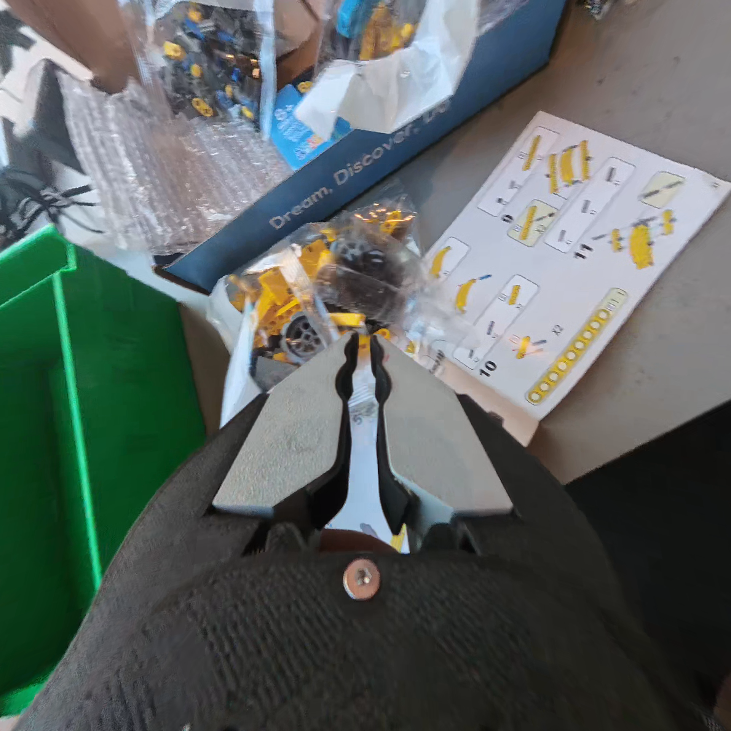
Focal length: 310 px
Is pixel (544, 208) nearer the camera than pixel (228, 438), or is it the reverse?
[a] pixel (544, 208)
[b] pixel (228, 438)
[b]
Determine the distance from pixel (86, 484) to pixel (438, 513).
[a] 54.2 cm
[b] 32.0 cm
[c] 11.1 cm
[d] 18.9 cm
[d]
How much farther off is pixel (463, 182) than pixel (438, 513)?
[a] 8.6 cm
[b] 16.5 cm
[b]
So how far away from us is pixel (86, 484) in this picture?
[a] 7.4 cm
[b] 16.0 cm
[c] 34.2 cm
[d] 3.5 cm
[b]
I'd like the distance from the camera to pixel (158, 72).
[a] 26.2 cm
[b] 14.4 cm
[a]
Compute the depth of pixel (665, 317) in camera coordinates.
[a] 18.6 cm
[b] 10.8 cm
[a]
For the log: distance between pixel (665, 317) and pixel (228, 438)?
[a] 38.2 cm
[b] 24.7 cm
[b]
